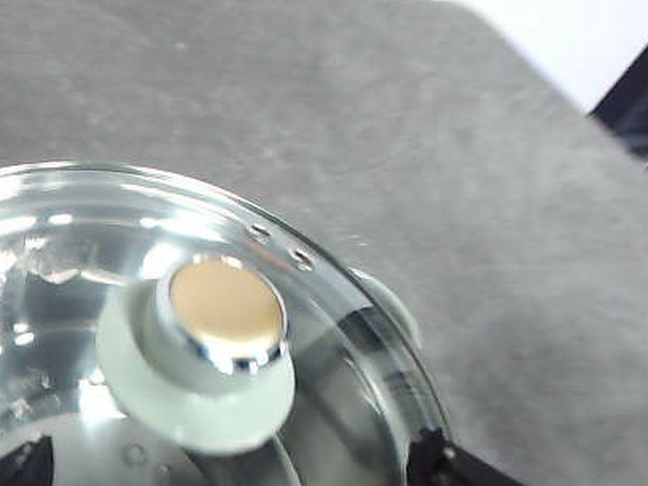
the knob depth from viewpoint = 218 millimetres
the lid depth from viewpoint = 319 millimetres
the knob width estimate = 59 millimetres
